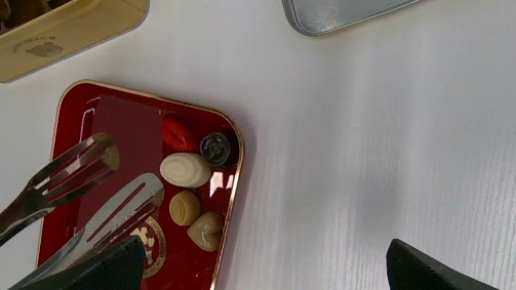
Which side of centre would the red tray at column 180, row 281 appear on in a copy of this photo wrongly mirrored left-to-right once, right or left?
Right.
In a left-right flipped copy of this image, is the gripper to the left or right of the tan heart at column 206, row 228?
Left.
